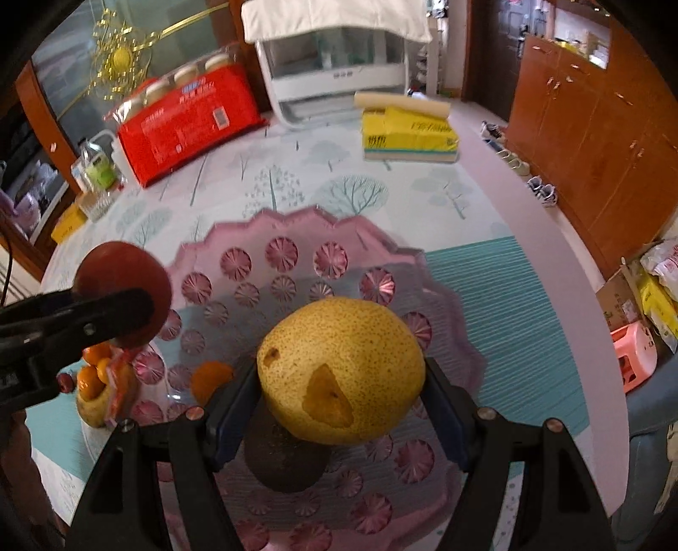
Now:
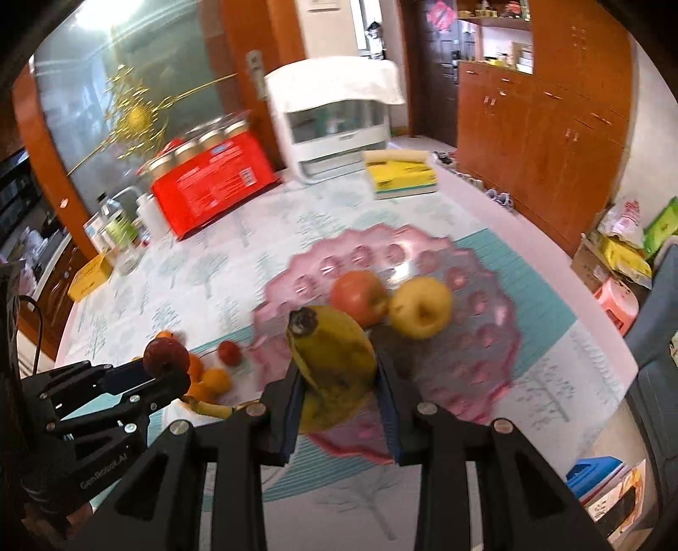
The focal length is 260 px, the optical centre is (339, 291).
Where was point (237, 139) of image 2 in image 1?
[212, 75]
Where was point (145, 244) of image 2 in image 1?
[121, 188]
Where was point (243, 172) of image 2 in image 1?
[214, 113]
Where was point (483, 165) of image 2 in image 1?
[534, 149]
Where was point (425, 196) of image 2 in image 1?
[436, 167]
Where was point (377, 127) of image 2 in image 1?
[392, 66]
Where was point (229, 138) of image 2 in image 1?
[204, 74]
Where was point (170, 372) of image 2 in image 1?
moved
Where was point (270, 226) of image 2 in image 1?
[225, 180]
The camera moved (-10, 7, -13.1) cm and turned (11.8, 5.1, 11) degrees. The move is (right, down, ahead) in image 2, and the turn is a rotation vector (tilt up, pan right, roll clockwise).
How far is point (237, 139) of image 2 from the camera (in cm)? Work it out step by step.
Match in image 1: (212, 75)
Lens distortion: too large to triangulate
Estimated depth: about 50.0 cm
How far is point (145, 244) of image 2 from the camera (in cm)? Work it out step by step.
Match in image 1: (121, 188)
Lens distortion: too large to triangulate
Estimated depth: about 56.6 cm
